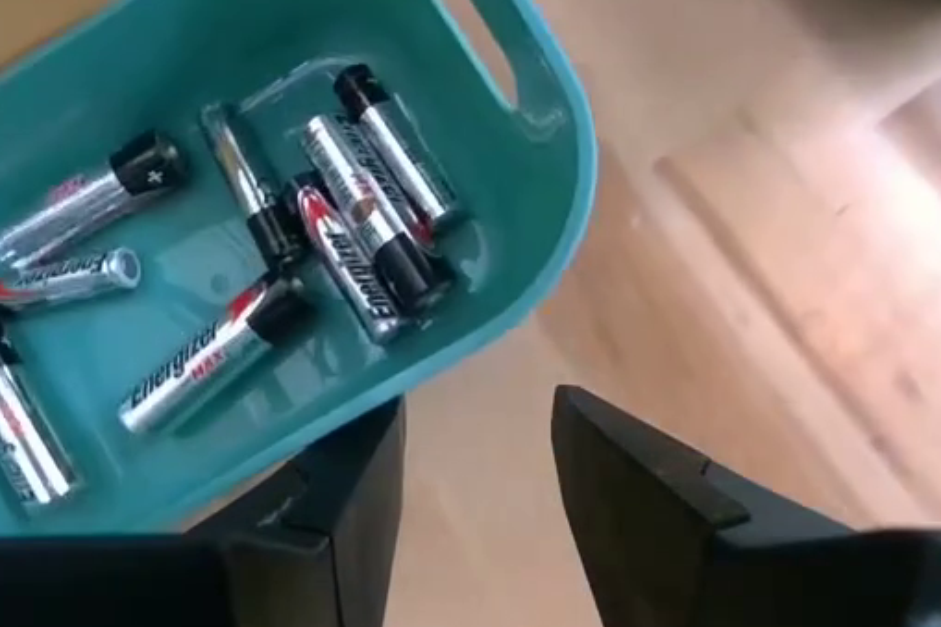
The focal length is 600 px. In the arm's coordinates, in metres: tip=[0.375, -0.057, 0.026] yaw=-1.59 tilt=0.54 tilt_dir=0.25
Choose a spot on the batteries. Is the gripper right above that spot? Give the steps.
Batteries: at (354, 204)
Where the gripper would land: (493, 410)
Offset right in the picture ≈ -0.030 m
Offset up in the picture ≈ 0.045 m
Picture right, in the arm's axes = (cos(yaw), sin(yaw)) = (cos(-1.59), sin(-1.59)) = (-0.019, -1.000)
Picture up, in the arm's axes = (-sin(yaw), cos(yaw)) = (1.000, -0.019)
Move = offset right × picture right + offset up × picture up = -0.030 × (-0.019, -1.000) + 0.045 × (1.000, -0.019) = (0.046, 0.029) m
New position = tip + move = (0.375, -0.057) + (0.046, 0.029) = (0.421, -0.028) m
Distance to move = √(0.046² + 0.029²) = 0.054 m
Lined up (within 0.02 m)? 0.054 ≥ 0.02, so no
